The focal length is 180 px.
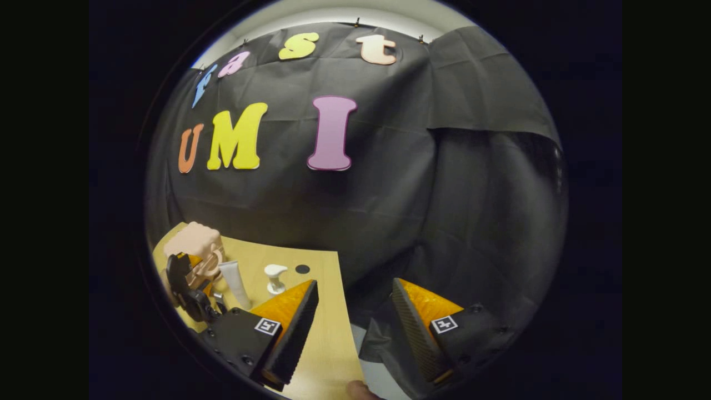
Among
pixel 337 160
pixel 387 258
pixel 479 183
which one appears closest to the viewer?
pixel 479 183

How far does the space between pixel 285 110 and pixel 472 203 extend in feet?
2.67

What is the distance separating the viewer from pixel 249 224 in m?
0.71

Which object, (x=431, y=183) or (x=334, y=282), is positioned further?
(x=431, y=183)

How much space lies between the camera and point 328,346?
332mm

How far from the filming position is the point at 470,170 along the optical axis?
56.0 centimetres

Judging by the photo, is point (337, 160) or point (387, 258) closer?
point (337, 160)

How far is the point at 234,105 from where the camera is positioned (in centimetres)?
52.0

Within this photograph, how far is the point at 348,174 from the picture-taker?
707mm

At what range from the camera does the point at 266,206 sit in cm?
69.2

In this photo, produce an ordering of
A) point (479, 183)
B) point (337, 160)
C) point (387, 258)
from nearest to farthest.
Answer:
1. point (479, 183)
2. point (337, 160)
3. point (387, 258)

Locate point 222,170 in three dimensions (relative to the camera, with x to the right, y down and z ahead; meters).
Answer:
(-0.565, -0.229, 0.624)

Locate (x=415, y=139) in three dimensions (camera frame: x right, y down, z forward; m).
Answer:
(0.274, -0.387, 0.700)

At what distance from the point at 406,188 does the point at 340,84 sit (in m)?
0.59

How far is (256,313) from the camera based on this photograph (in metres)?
0.08

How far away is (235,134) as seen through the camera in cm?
56.9

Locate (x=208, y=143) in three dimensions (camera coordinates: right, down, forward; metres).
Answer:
(-0.644, -0.373, 0.560)

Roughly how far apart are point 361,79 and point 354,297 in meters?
1.23

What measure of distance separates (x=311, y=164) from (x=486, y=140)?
661 millimetres

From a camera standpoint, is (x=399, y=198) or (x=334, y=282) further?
(x=399, y=198)

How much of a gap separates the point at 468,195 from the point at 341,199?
1.644 feet

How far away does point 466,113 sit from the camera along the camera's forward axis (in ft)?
1.58

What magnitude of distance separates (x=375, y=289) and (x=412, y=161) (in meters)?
0.77
